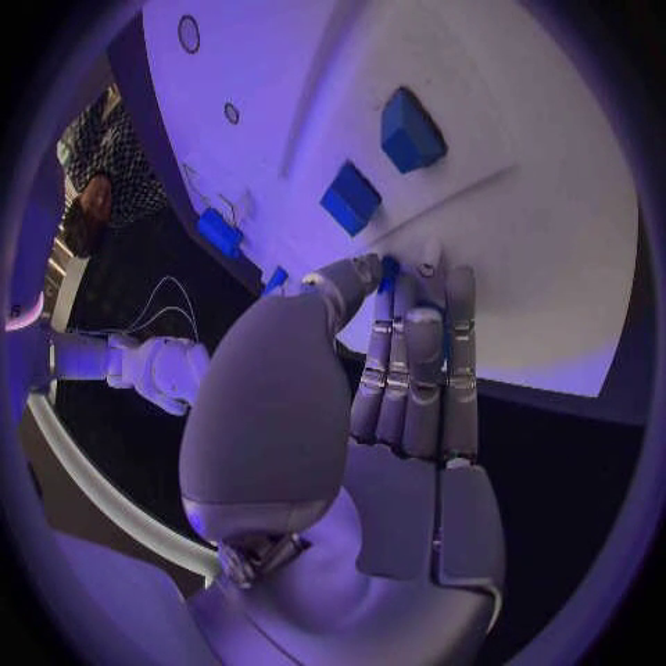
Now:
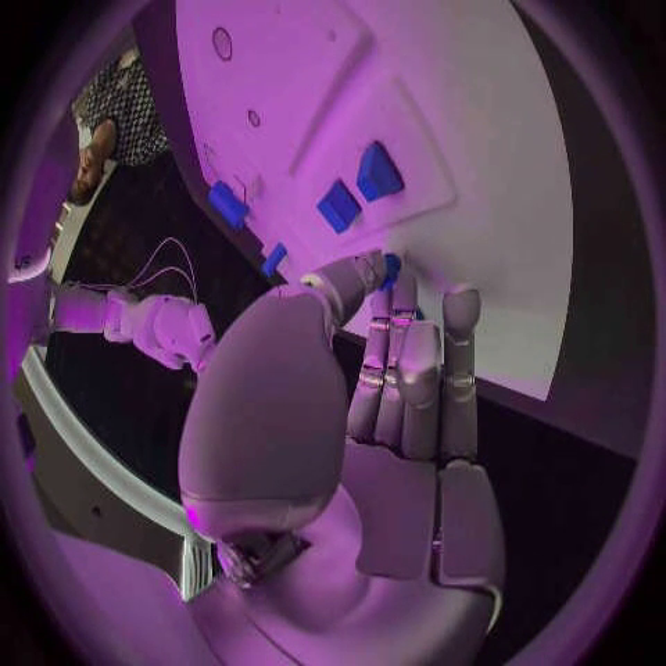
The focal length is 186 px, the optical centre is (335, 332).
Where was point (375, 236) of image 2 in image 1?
[396, 236]
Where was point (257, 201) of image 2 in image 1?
[249, 223]
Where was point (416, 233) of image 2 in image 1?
[457, 220]
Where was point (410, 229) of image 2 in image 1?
[447, 216]
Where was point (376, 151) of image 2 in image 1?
[405, 100]
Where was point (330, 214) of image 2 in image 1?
[341, 209]
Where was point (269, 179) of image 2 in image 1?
[259, 190]
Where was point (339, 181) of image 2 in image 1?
[348, 163]
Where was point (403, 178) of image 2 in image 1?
[443, 137]
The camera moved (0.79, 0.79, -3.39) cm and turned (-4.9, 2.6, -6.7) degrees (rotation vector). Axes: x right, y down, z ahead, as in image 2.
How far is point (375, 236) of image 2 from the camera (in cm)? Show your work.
Same point in image 1: (396, 236)
Lens distortion: too large to triangulate
Depth ≈ 13.0 cm
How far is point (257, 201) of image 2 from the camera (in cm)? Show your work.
Same point in image 1: (249, 223)
Lens distortion: too large to triangulate
Depth ≈ 20.8 cm
